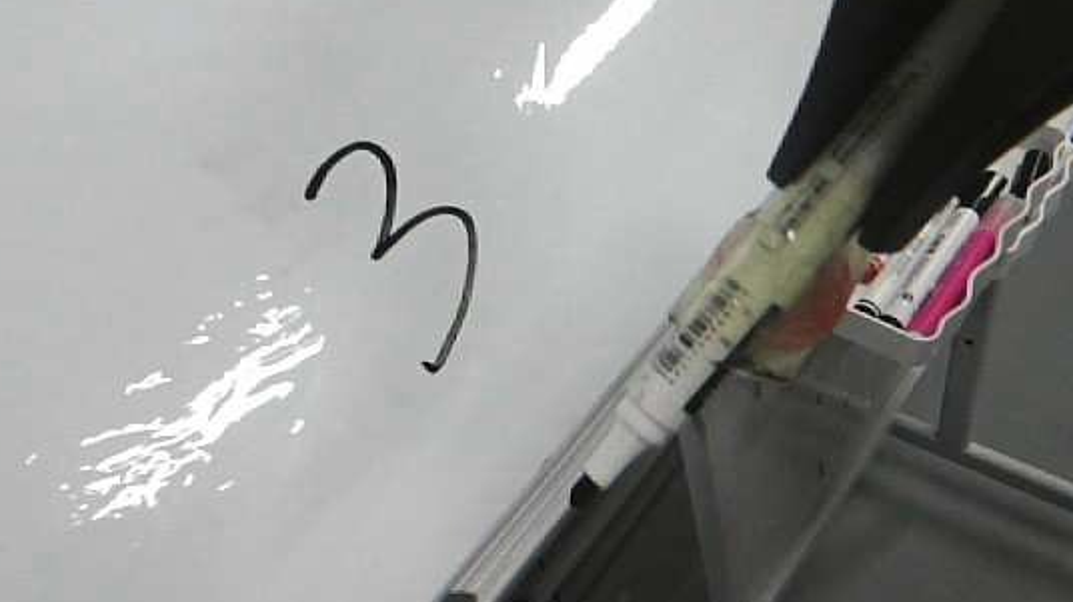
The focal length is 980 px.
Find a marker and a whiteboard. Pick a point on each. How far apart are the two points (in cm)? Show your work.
Marker: pixel (769, 259), depth ≈ 18.9 cm
Whiteboard: pixel (195, 483), depth ≈ 30.2 cm
Offset across the image ≈ 15.9 cm
Depth offset = 30.2 − 18.9 = 11.3 cm
Distance = √(offset across the image² + depth offset²) = √(15.9² + 11.3²) = 19.5 cm
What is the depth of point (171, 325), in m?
0.302
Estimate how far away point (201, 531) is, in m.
0.302
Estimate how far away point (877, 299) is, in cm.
57.3
